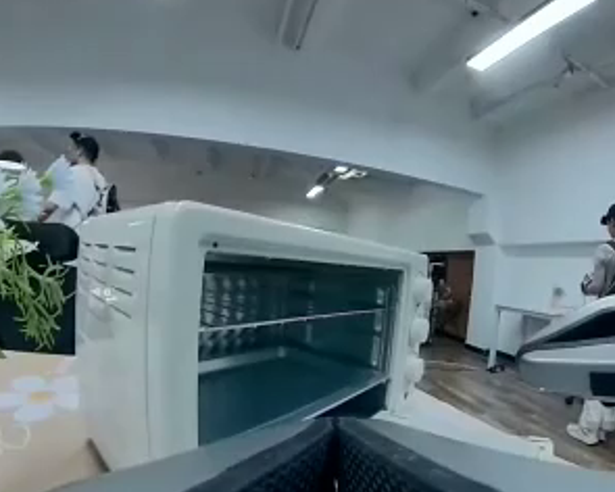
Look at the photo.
Operator: quick check: pixel (472,251) or pixel (384,38) closer to cam?
Robot: pixel (384,38)
Operator: Which is nearest the camera out of pixel (601,165) and pixel (378,255)?
Robot: The nearer one is pixel (378,255).
Operator: How much distance separates the camera from pixel (174,207)?
Robot: I'd estimate 0.6 feet.
